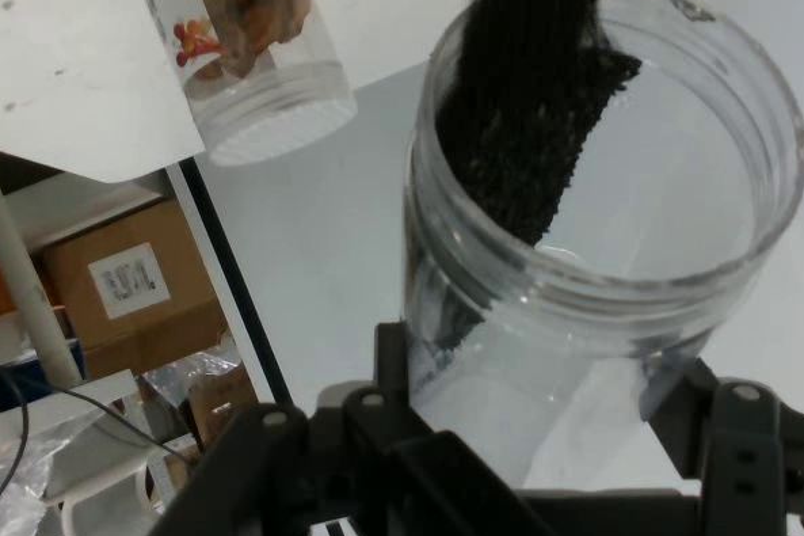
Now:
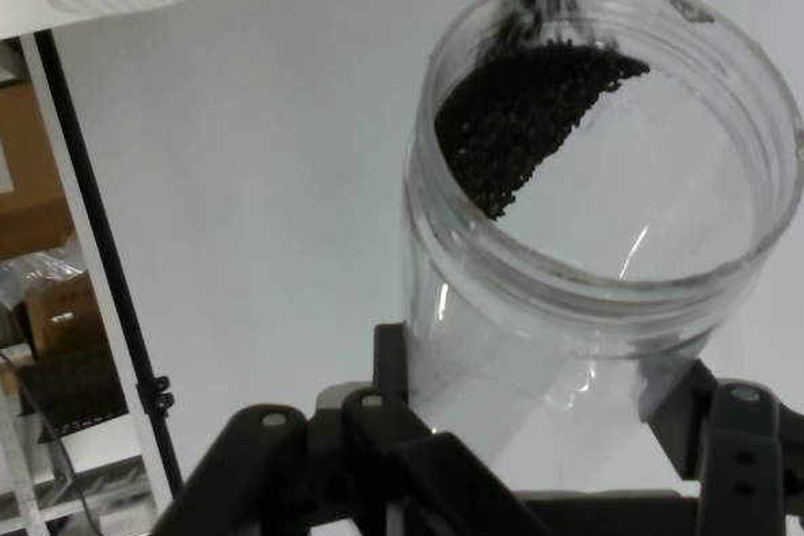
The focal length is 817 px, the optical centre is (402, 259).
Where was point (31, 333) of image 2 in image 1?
[196, 425]
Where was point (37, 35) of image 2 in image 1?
[181, 164]
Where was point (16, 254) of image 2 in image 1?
[178, 356]
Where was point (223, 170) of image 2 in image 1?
[355, 256]
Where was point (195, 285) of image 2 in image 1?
[342, 368]
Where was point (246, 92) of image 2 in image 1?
[368, 181]
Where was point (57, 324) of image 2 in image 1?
[218, 415]
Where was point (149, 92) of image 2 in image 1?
[282, 194]
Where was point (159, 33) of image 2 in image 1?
hidden
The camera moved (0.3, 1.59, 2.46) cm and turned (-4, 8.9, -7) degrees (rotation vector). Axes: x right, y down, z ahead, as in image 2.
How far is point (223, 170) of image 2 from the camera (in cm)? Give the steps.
In image 1: (355, 256)
Lens distortion: small
Without the rotation = (355, 256) rotated by (4, -8.9, 7) degrees = (230, 184)
Shift in y = 184 - 170 = 14 px
Pixels from centre = 184 - 259 = -75 px
Depth = (focal length * move down - pixels from centre * move ahead) / shift = (817 * 1.59 - (-75) * 2.46) / 14 = (1299.03 - (-184.5)) / 14 = 1483.53 / 14 = 106.0 cm
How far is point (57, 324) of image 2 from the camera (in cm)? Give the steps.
In image 1: (218, 415)
Lens distortion: small
Without the rotation = (218, 415) rotated by (4, -8.9, 7) degrees = (66, 331)
Shift in x = 66 - 57 = 9 px, too small to triangulate
Depth ≈ 177.0 cm
